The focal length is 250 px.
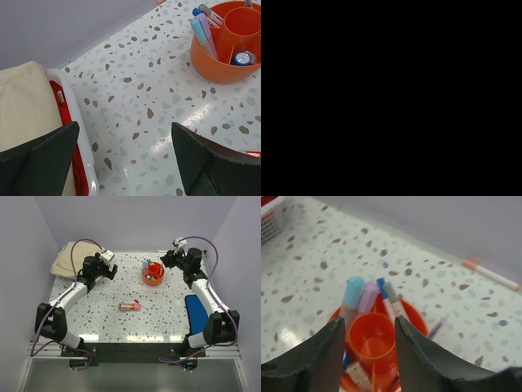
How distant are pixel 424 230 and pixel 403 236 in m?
0.047

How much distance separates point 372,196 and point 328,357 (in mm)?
526

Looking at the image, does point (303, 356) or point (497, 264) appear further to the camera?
point (497, 264)

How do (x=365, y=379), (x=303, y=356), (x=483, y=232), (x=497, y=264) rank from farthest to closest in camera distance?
(x=497, y=264) → (x=483, y=232) → (x=365, y=379) → (x=303, y=356)

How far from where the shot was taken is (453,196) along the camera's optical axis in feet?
1.457

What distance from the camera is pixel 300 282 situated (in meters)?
0.485

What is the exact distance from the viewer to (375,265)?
51.1 centimetres

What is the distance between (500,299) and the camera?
0.482 metres

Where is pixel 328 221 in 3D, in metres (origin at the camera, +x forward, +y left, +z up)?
(0.570, 0.150, 0.172)

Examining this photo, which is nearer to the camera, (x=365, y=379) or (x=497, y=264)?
(x=365, y=379)

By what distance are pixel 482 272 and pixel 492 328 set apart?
12.4 centimetres

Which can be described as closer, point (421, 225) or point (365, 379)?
point (365, 379)

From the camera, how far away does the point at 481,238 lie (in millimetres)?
482

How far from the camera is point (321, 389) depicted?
0.265 feet

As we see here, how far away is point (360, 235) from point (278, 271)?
19.5 cm

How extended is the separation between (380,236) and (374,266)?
0.085 metres

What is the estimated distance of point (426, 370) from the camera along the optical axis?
0.071m

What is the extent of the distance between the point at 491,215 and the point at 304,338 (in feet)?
1.285

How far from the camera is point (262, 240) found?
1.698 feet

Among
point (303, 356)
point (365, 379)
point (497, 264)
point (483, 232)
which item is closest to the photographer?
point (303, 356)

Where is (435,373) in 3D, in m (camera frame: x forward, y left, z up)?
(0.065, -0.011, -0.021)

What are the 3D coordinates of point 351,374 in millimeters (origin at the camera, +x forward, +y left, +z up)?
(337, 56, -111)

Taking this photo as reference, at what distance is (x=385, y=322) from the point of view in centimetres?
32.6
